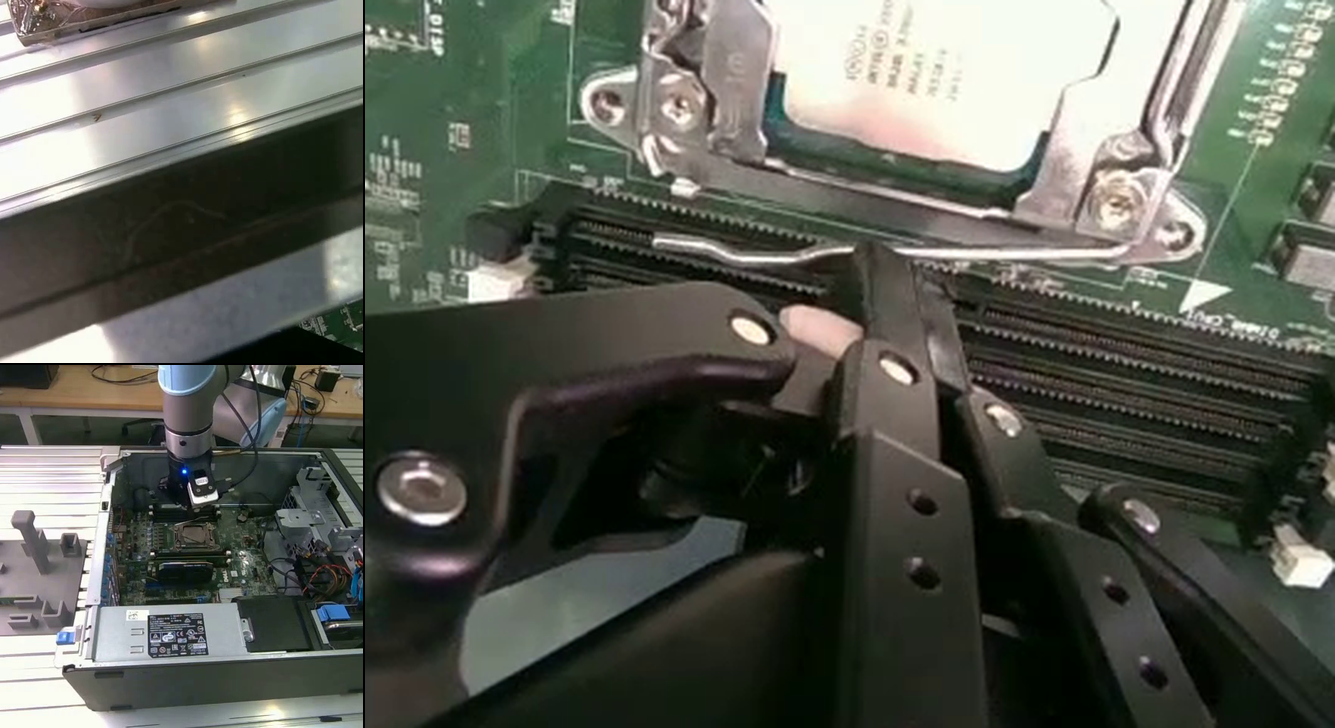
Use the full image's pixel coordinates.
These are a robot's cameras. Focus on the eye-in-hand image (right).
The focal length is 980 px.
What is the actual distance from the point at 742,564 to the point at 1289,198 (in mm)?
115

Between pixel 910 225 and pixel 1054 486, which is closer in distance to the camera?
pixel 1054 486

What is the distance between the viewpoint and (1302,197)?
0.508ft

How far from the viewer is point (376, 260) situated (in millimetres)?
179

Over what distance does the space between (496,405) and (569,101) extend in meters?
0.093

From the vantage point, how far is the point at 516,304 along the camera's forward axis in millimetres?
93

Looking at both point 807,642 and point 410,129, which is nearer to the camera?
point 807,642

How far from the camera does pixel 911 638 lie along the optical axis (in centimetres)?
7.5

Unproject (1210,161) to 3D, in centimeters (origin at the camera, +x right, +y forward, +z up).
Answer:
(5.7, 15.4, 3.2)

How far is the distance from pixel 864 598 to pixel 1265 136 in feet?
0.364

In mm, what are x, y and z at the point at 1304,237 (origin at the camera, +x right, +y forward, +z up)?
(72, 156, 20)

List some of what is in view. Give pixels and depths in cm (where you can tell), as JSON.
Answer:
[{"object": "green motherboard", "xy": [408, 89], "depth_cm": 15.9}, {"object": "thin silver wire lever", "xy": [754, 260]}, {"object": "cpu", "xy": [961, 4], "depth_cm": 13.7}]

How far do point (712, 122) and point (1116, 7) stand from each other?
0.062 metres

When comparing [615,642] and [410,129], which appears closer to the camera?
[615,642]

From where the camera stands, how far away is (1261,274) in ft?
0.538

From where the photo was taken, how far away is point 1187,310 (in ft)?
0.557

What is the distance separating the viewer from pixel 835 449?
100mm

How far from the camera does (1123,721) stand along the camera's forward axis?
79 millimetres
